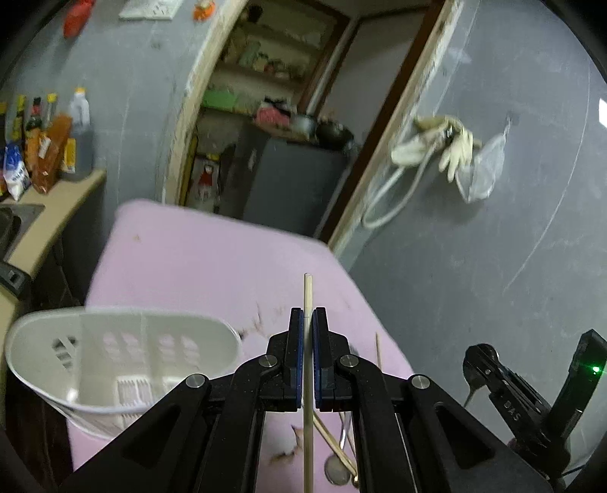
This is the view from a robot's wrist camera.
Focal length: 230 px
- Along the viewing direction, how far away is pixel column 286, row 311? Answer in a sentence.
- The camera sees pixel column 286, row 311 at a depth of 355 millimetres.
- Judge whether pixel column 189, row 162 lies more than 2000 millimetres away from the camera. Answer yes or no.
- no
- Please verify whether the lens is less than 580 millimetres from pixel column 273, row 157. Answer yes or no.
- no
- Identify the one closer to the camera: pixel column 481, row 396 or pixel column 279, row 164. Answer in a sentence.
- Between pixel column 279, row 164 and pixel column 481, row 396, the nearer to the camera turns out to be pixel column 481, row 396.
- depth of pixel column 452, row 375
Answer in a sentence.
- The estimated depth of pixel column 452, row 375 from the camera is 611 millimetres.
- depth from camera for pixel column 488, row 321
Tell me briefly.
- Pixel column 488, row 321 is at a depth of 537 millimetres.
